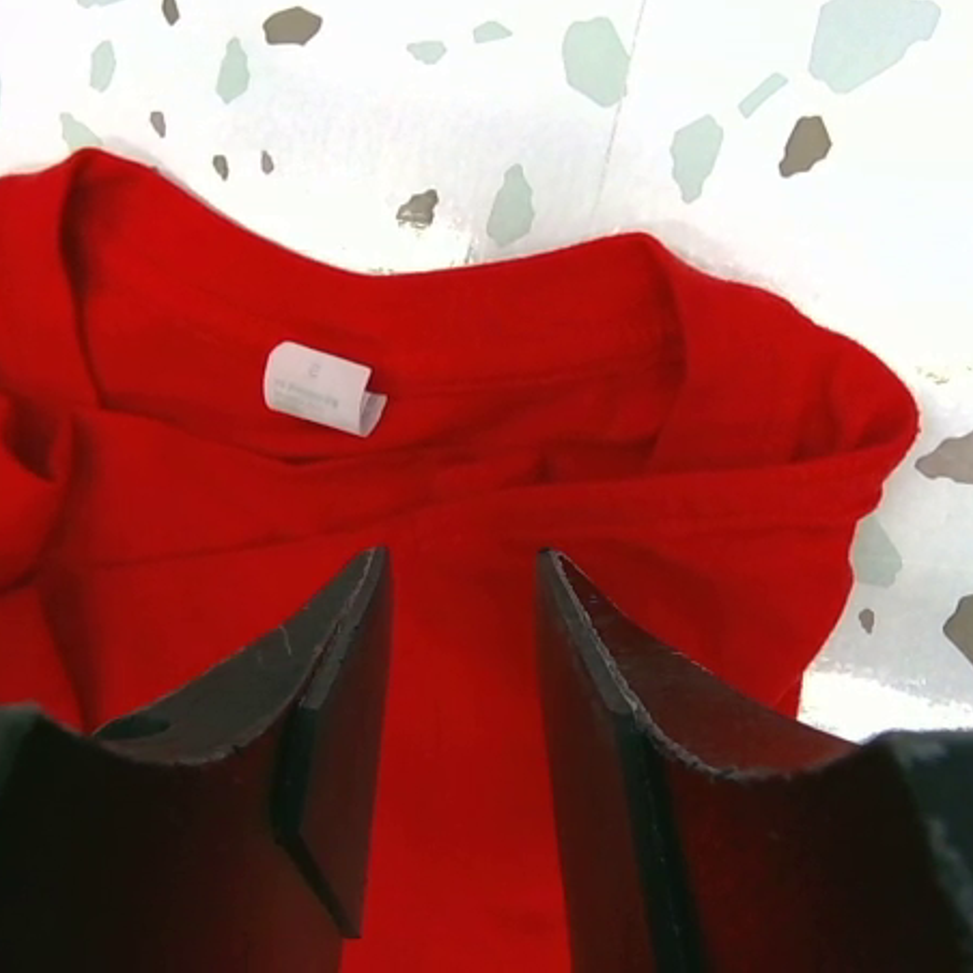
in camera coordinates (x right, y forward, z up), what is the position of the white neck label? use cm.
(-3.3, 18.3, 1.8)
